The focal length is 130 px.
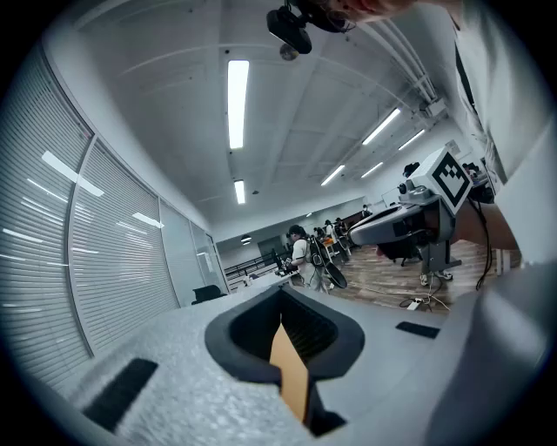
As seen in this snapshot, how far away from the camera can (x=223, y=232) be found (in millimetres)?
4481

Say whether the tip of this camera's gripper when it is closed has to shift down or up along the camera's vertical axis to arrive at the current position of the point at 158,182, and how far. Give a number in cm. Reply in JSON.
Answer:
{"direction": "up", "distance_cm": 61.8}

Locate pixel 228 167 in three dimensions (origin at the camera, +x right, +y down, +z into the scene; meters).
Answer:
(-1.303, -1.429, 3.105)

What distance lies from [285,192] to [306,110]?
10.207 feet

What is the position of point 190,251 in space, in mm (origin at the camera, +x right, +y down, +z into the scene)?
(-1536, 484, 1993)

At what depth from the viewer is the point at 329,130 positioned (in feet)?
10.07

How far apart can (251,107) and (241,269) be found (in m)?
4.90

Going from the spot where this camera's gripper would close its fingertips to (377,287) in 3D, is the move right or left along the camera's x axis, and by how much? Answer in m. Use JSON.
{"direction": "right", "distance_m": 1.680}

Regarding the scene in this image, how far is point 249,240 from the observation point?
5.10 meters

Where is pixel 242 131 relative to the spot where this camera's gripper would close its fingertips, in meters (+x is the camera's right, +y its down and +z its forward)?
(-0.507, -1.292, 1.429)

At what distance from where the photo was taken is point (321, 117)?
2.59 metres

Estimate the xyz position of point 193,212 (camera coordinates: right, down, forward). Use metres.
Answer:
(-2.036, -0.267, 2.805)

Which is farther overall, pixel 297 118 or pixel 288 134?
pixel 288 134

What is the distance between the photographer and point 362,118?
2.76m

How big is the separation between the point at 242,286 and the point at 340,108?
4.69 meters

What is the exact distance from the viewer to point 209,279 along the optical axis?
2.52 m

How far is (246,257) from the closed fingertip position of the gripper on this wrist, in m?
5.17

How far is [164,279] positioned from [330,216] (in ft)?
17.95

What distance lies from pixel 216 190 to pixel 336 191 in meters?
4.87

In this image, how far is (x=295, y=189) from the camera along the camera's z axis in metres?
5.24

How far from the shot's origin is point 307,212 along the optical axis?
5.22 m

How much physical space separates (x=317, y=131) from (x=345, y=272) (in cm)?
384.2

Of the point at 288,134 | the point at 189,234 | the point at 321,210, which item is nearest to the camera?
the point at 189,234

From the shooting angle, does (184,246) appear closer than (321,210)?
Yes

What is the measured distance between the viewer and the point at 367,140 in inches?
105.91

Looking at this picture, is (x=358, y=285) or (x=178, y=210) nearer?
(x=178, y=210)

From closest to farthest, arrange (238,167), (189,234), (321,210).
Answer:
(189,234) < (238,167) < (321,210)
